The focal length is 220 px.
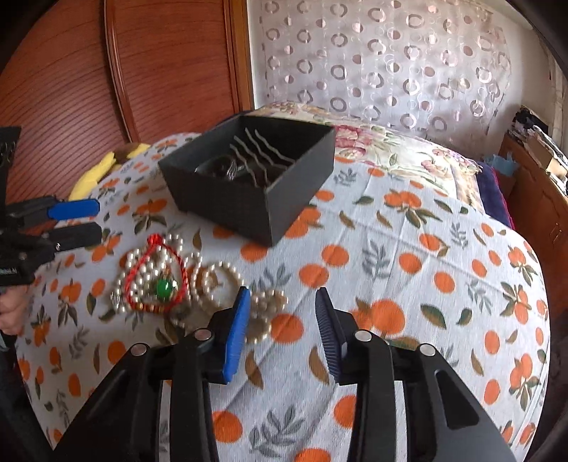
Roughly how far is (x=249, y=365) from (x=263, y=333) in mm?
22

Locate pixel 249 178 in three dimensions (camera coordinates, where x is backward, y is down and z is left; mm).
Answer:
(-205, -60, 33)

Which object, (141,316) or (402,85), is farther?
(402,85)

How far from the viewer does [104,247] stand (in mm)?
181

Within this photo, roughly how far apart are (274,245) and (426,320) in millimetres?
126

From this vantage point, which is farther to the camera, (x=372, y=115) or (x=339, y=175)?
(x=372, y=115)

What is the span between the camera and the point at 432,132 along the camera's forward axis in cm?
141.2

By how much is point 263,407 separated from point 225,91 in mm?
1362

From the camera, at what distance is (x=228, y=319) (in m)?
0.09

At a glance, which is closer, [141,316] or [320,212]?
[141,316]

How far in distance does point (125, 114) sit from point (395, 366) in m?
1.00

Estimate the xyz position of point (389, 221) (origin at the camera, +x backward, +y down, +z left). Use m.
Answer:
(-0.183, -0.016, -0.098)

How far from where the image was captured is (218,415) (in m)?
0.09

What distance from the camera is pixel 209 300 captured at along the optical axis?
0.14 meters

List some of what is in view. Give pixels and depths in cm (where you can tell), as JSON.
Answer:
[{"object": "black box", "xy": [248, 210], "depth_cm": 14.7}, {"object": "red cord necklace", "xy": [156, 280]}, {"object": "wooden wall", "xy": [88, 89]}]

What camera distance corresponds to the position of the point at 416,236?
170mm

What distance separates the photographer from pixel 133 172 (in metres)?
0.29

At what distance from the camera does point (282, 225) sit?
0.17m
